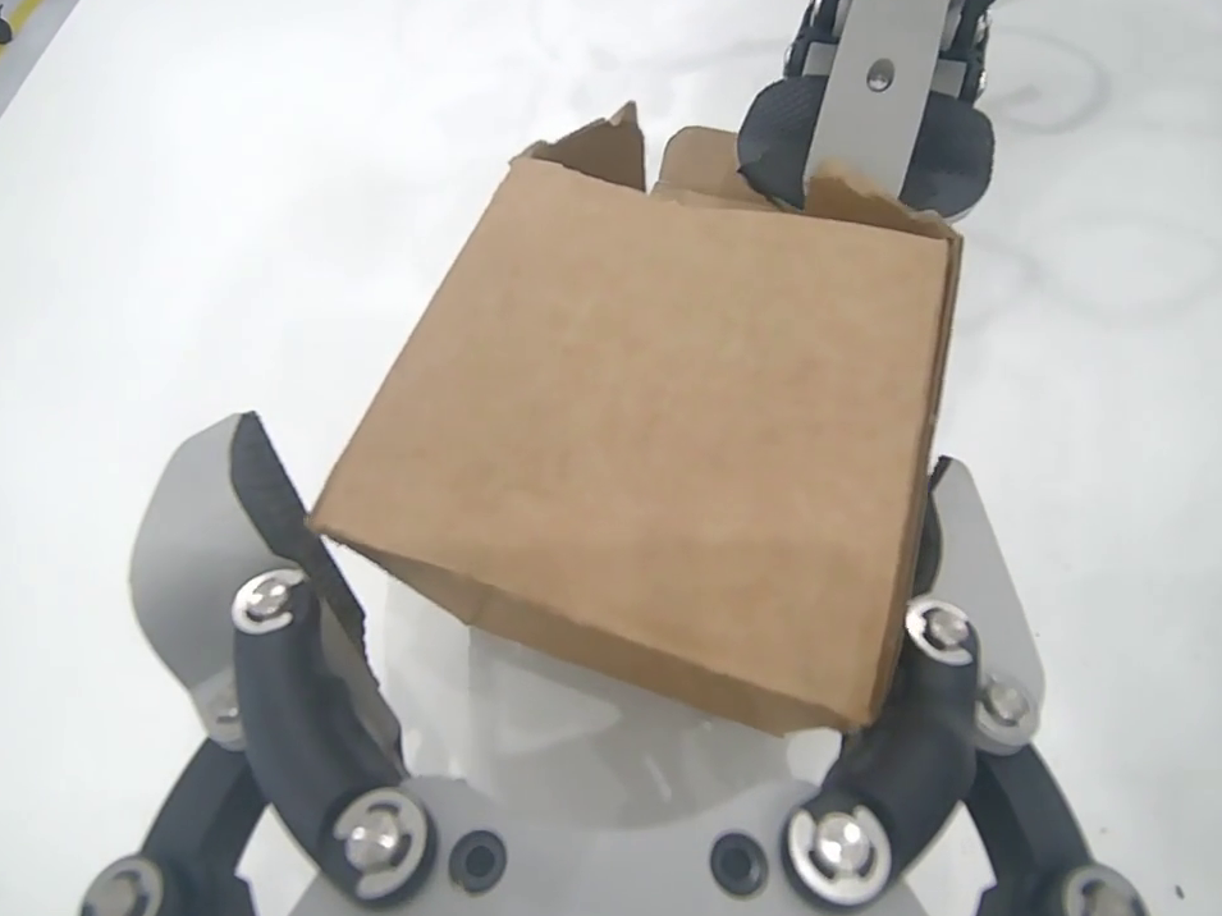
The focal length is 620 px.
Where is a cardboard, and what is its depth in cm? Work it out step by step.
Pixel: (642, 442)
Edges: (425, 314), (923, 494)
Apparent size = √((923 − 425)² + (494 − 314)²) = 530 px
Actual size ≈ 7.9 cm
Distance = focal length × actual size ÷ apparent size = 620 × 7.9 ÷ 530 = 9.2 cm
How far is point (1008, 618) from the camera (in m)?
0.086
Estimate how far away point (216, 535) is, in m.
0.086
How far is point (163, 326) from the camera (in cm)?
21.4
